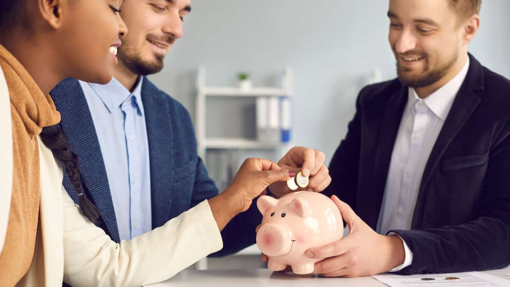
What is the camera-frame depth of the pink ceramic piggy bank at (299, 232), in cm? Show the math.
Edge pixels: (256, 232), (343, 232)
Actual size parallel to the image plane ≈ 20.7 cm
Size in pixels = 343 - 256 = 87 px
Focal length ≈ 470 px
Depth = focal length * actual size / size in pixels = 470 * 20.7 / 87 = 111.8 cm
